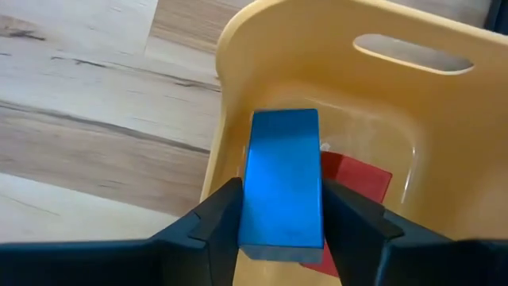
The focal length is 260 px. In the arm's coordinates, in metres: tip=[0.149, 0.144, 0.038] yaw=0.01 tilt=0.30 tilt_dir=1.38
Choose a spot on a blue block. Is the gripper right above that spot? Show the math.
Blue block: pixel (282, 187)
Where the gripper would land: (283, 187)
Error right in the image ≈ -0.003 m
Error up in the image ≈ 0.004 m
Image right, in the arm's axes = (cos(yaw), sin(yaw)) = (cos(0.01), sin(0.01)) = (1.000, 0.010)
Image up, in the arm's axes = (-sin(yaw), cos(yaw)) = (-0.010, 1.000)
Move = error right × image right + error up × image up = -0.003 × (1.000, 0.010) + 0.004 × (-0.010, 1.000) = (-0.003, 0.004) m
Goal = tip + move = (0.149, 0.144) + (-0.003, 0.004) = (0.146, 0.148) m
Distance to move = √((-0.003)² + 0.004²) = 0.005 m
Lined up (within 0.02 m)? 0.005 < 0.02, so yes
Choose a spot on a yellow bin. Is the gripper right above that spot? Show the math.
Yellow bin: pixel (381, 104)
Where the gripper would land: (283, 187)
Error right in the image ≈ 0.064 m
Error up in the image ≈ 0.039 m
Image right, in the arm's axes = (cos(yaw), sin(yaw)) = (cos(0.01), sin(0.01)) = (1.000, 0.010)
Image up, in the arm's axes = (-sin(yaw), cos(yaw)) = (-0.010, 1.000)
Move = error right × image right + error up × image up = 0.064 × (1.000, 0.010) + 0.039 × (-0.010, 1.000) = (0.064, 0.040) m
Goal = tip + move = (0.149, 0.144) + (0.064, 0.040) = (0.213, 0.184) m
Distance to move = √(0.064² + 0.040²) = 0.075 m
Lined up (within 0.02 m)? 0.075 ≥ 0.02, so no
